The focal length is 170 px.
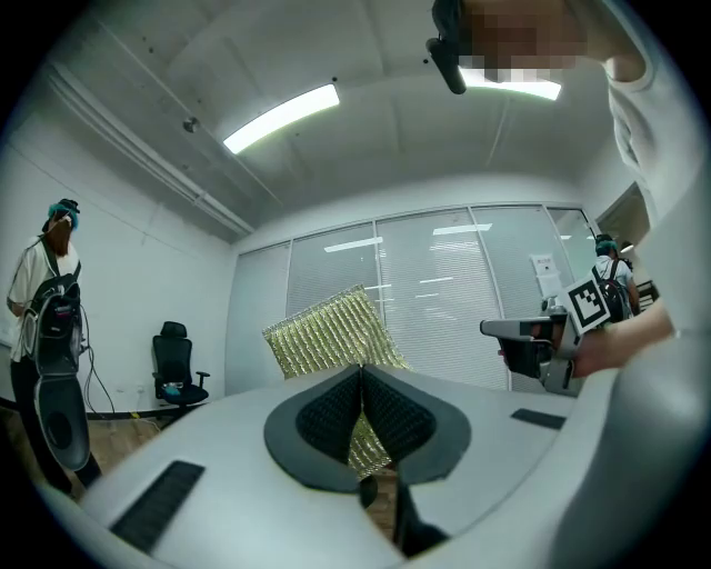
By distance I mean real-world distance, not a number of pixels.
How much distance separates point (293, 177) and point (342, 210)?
4.715ft

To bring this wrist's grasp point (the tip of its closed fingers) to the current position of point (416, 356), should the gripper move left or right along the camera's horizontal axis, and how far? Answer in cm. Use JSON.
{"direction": "right", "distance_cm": 53.5}

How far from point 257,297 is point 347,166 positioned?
249.2 cm

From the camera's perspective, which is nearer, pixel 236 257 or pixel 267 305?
pixel 267 305

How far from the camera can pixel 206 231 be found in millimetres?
2145

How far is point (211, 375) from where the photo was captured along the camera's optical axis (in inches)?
70.52

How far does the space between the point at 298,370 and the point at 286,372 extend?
10 millimetres

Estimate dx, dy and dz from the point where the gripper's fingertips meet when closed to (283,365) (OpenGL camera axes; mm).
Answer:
(-66, -11, -9)

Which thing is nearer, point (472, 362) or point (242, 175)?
point (472, 362)

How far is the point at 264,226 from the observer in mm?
2528

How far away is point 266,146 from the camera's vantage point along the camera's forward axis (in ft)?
6.64

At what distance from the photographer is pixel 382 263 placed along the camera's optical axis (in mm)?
1790

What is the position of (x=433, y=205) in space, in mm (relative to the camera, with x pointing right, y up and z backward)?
(934, 949, -1821)

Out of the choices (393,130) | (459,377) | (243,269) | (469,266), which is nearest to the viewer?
(459,377)

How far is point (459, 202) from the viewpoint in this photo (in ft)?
5.72

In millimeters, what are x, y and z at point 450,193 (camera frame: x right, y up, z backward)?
(1182, 1128, -1809)

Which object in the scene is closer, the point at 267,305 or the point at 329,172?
the point at 267,305

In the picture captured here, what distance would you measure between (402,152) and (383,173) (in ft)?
1.98

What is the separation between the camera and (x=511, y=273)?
1.38 m

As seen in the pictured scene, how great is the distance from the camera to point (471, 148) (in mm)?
1937

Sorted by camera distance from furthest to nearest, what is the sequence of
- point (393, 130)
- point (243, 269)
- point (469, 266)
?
point (243, 269), point (393, 130), point (469, 266)

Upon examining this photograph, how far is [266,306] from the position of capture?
2.04 m

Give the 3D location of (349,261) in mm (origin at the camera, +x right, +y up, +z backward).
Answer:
(-84, 247, -1908)

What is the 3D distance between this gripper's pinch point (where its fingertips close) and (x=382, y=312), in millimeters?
1555

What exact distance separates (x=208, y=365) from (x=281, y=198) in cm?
293.0

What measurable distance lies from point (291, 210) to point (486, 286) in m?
2.80

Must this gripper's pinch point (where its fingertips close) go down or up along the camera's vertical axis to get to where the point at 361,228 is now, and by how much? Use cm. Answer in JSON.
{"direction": "up", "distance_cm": 73.0}
